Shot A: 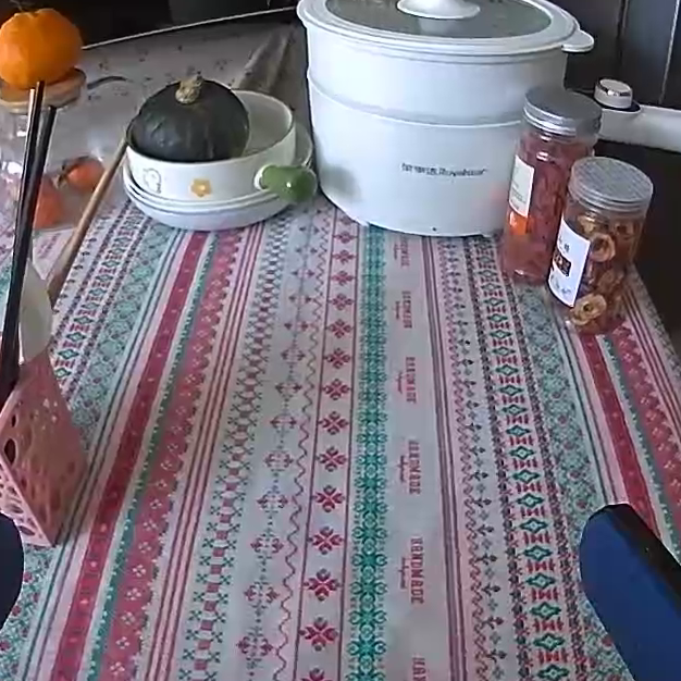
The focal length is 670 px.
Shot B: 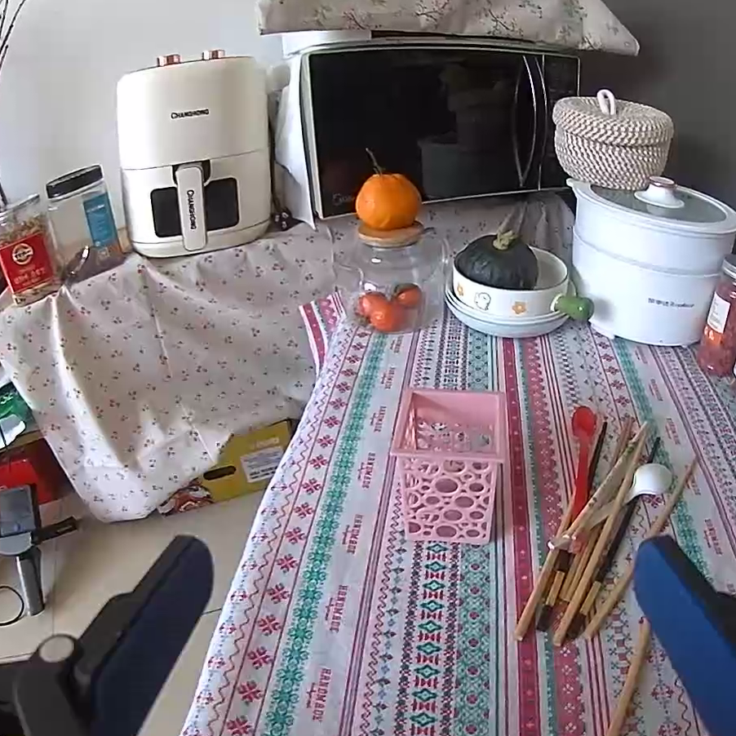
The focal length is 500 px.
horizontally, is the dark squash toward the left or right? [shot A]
Left

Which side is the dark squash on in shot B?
Right

